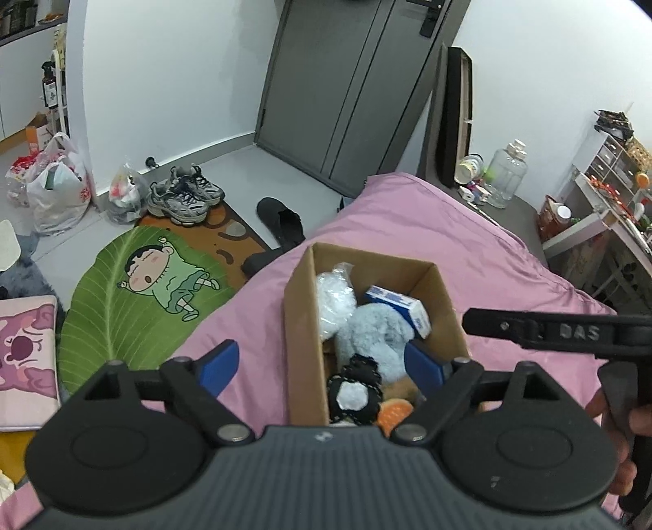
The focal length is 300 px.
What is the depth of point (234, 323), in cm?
33.3
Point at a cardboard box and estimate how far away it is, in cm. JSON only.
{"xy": [304, 326], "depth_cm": 27.3}
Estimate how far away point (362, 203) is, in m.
0.570
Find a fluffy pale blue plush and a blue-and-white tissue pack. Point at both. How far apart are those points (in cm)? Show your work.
Fluffy pale blue plush: at (373, 336), depth ≈ 29.2 cm
Blue-and-white tissue pack: at (401, 308), depth ≈ 31.9 cm
Offset across the image ≈ 4.3 cm
Depth offset = 31.9 - 29.2 = 2.7 cm
Total distance = √(offset across the image² + depth offset²) = √(4.3² + 2.7²) = 5.1 cm
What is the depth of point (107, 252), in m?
0.859
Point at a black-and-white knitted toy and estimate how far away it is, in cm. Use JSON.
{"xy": [355, 391], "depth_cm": 26.1}
